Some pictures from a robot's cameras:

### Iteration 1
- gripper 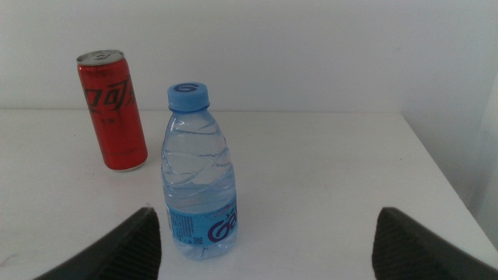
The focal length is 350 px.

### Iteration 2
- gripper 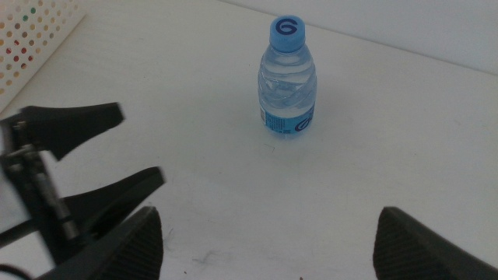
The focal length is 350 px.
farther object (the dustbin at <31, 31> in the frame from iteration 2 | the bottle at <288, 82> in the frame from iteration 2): The dustbin.
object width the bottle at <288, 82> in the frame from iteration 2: 6.0 cm.
